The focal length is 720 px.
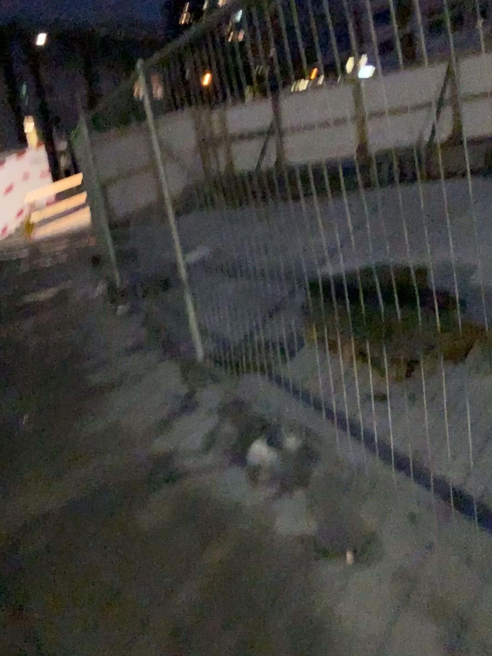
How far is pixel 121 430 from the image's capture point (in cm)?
431

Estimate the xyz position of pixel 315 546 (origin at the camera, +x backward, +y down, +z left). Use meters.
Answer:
(-2.68, 0.81, -0.26)

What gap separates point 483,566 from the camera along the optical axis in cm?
226

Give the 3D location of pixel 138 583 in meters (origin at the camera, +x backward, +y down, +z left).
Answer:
(-2.66, 0.94, 0.39)

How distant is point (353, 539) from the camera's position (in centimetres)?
267

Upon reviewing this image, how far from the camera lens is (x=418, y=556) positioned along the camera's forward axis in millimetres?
2457

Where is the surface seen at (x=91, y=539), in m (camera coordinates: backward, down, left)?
(-3.07, 0.90, 0.66)

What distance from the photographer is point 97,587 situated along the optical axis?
2.69 metres

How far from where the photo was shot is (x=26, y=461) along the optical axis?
13.5ft

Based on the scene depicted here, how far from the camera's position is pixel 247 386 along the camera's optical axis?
3.76 metres

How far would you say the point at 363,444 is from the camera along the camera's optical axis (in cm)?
265

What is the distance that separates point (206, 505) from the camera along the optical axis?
10.4 feet

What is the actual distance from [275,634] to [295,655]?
12 cm
